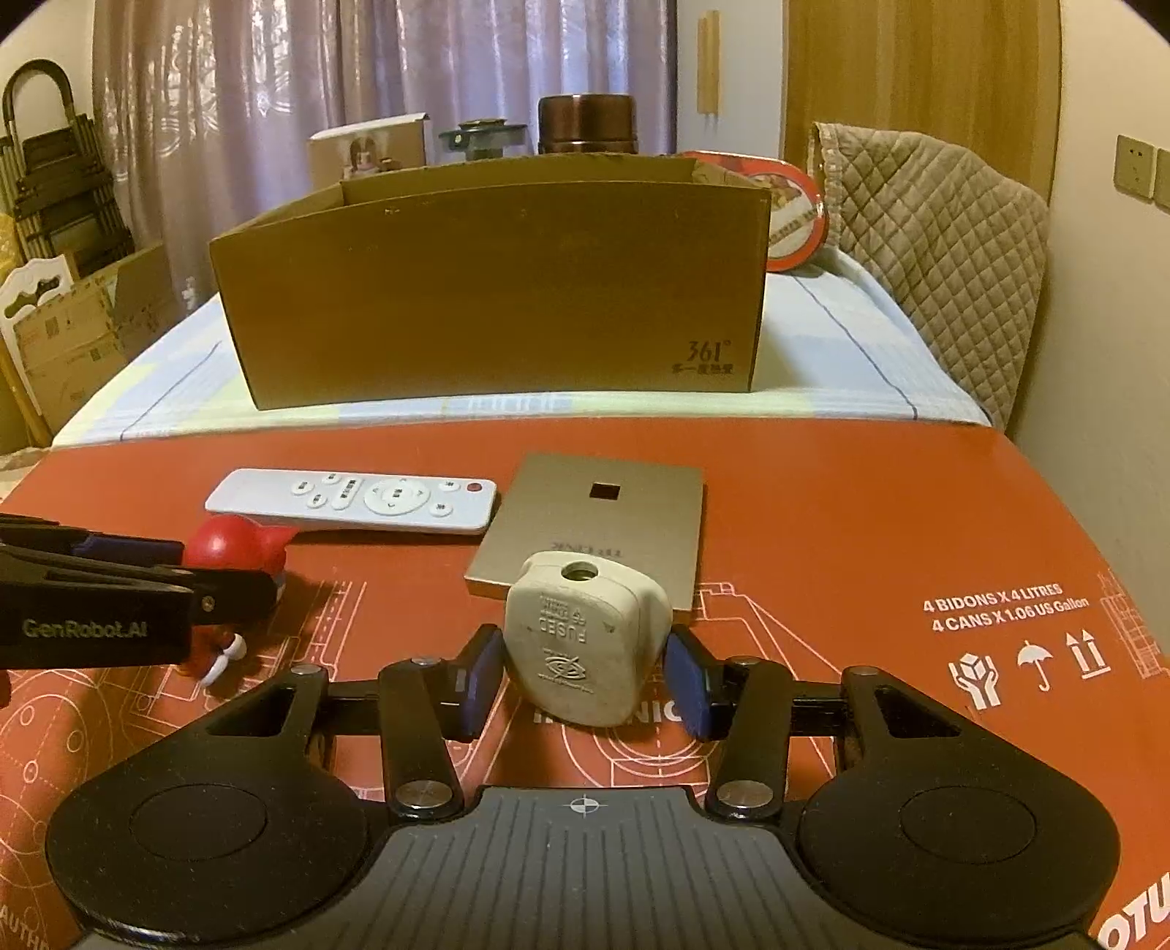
### Across the image, toward the white plug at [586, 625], which way does the beige quilted cover at [952, 235] need to go? Left or right?
Left

### Moving the white plug toward the beige quilted cover at [952, 235]: up or down, as seen in the picture?
Up

### Which horizontal direction in the frame leads the box at [546, 272] to the beige quilted cover at [952, 235]?
Right

### For reaching the white plug, does the box at [546, 272] go up or down in the picture?
Down

### Does the white plug measure narrower than 0.06 m? Return a boolean.
True

### The white plug stays put; to reach it, must the beige quilted cover at [952, 235] move farther from the camera or closer to it?
Closer

